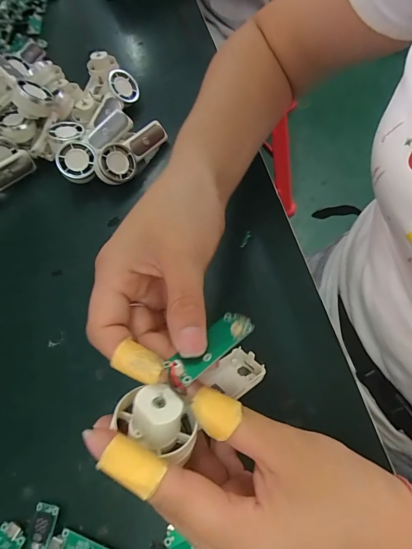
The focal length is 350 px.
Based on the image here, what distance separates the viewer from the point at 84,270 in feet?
1.082

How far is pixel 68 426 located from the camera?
10.39 inches

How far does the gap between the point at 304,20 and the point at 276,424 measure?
31.6 centimetres

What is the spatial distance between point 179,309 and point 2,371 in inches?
7.73

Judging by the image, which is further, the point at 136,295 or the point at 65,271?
the point at 65,271

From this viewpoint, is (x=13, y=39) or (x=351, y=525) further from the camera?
(x=13, y=39)

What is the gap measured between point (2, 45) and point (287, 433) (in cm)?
66.1

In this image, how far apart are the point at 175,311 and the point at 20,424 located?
17.7 centimetres

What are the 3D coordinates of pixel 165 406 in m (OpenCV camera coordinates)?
(-0.018, 0.058, 0.157)

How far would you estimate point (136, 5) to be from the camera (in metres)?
0.598

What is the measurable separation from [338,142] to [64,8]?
0.991 meters

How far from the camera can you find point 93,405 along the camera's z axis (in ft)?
0.896

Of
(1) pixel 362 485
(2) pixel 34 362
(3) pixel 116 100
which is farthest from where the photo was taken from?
(3) pixel 116 100

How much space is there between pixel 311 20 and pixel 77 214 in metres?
0.284

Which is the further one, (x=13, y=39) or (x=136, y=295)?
(x=13, y=39)

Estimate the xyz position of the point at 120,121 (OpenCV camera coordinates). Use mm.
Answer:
(-92, -165, 377)

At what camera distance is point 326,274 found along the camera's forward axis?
398 millimetres

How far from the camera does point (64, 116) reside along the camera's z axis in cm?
41.6

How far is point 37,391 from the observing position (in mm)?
277

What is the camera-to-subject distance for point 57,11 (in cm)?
61.1

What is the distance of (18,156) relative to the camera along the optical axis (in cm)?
38.5

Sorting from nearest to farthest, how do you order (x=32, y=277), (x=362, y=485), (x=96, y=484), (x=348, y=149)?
(x=362, y=485)
(x=96, y=484)
(x=32, y=277)
(x=348, y=149)

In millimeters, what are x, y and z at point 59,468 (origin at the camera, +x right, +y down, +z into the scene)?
(-101, 133, 250)
